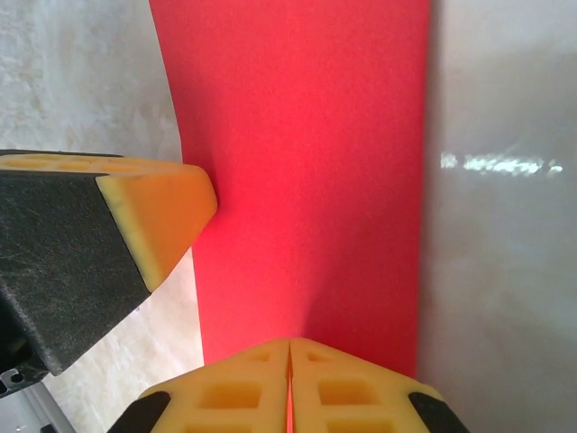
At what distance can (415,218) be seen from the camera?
0.256 ft

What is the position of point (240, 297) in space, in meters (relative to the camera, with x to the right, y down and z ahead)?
(-0.017, 0.026, 0.122)

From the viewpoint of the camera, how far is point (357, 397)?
7.1cm

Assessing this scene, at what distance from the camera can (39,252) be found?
76 millimetres

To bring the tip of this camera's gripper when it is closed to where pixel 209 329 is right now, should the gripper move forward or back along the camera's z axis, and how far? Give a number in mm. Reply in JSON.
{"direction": "forward", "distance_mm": 45}

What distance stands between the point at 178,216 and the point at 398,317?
0.07 m

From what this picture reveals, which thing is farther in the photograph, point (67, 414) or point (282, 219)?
point (67, 414)

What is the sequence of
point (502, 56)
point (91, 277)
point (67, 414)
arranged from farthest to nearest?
1. point (67, 414)
2. point (91, 277)
3. point (502, 56)

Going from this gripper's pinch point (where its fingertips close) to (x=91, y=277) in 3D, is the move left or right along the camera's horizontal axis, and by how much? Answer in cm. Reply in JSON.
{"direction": "left", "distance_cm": 4.8}

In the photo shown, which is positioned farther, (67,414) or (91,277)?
(67,414)

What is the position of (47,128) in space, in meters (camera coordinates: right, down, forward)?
(-0.159, -0.060, 0.231)

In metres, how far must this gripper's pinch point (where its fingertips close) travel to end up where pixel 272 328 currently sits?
0.02

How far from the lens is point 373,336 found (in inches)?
3.51

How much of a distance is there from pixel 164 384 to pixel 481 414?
66 millimetres

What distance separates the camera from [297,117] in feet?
0.31

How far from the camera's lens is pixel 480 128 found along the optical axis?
0.07 meters

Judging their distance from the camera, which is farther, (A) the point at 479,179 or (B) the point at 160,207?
(B) the point at 160,207

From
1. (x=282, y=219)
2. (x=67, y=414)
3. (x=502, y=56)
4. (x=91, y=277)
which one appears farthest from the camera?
(x=67, y=414)

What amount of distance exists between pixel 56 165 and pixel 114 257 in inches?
1.28

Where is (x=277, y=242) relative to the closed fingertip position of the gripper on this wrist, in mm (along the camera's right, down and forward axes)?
(-4, -29, 14)

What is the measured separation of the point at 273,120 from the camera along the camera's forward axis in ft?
0.33

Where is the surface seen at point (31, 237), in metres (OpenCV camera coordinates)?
(-0.055, 0.004, 0.075)

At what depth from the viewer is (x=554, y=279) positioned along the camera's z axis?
2.48 inches

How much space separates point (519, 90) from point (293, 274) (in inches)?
2.75

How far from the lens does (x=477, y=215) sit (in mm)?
70

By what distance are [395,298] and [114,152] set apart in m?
0.15

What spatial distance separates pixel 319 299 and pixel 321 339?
1.2cm
